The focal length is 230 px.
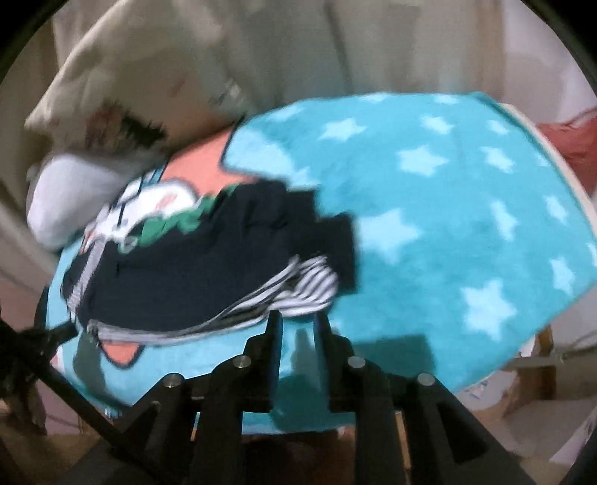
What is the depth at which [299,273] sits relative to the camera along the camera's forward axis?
16.4 cm

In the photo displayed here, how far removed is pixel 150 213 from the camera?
295 millimetres

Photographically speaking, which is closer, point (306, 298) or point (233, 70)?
point (306, 298)

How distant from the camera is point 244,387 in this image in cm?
6.8

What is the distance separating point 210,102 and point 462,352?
1.367ft

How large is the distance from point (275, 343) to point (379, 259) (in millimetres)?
115

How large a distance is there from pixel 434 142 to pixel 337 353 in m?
0.268

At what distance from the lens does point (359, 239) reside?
18.6 centimetres

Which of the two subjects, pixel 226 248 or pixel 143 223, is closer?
pixel 226 248

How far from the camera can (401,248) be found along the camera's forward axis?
17.2cm

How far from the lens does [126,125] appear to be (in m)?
0.236

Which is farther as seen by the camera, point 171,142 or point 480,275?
point 171,142

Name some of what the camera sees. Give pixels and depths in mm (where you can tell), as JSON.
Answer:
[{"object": "red cloth", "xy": [571, 149]}, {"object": "striped hem", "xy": [306, 284], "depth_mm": 161}]

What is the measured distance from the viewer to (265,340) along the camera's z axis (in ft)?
0.308

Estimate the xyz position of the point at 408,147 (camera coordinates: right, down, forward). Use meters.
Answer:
(0.132, -0.126, 0.219)

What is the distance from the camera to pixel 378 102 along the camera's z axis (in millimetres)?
270

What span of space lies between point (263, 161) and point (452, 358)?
0.934 ft

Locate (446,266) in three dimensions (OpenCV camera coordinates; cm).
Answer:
(12.1, 0.8, 15.3)
